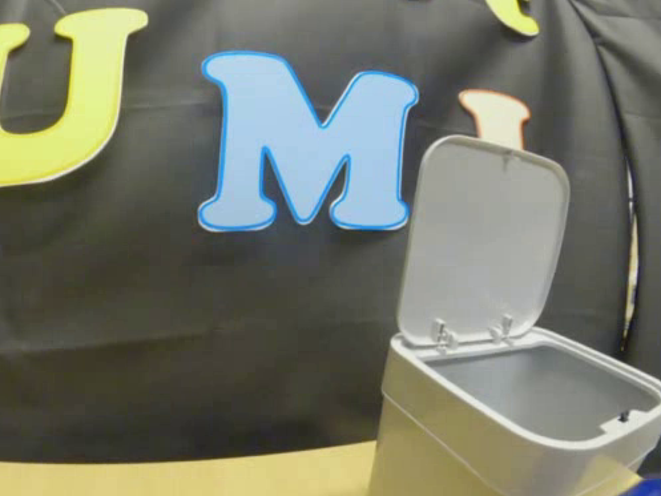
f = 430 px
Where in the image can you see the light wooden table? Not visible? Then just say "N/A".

234,480

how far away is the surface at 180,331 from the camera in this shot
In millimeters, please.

approximately 536 millimeters

